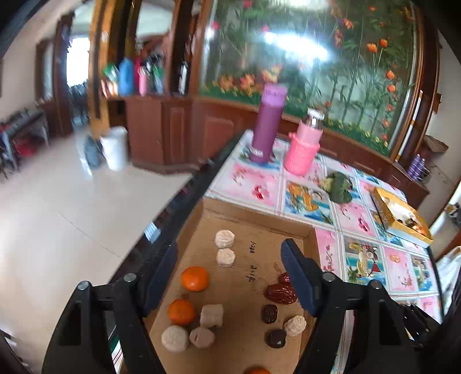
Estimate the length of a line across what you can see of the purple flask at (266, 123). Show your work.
Real size ≈ 5.8 cm
Edges: (256, 121), (278, 126)
Size in the image = √((278 − 256)² + (126 − 121)²) = 23 px
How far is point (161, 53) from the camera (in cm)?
116.4
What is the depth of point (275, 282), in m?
0.230
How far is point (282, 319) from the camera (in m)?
0.184
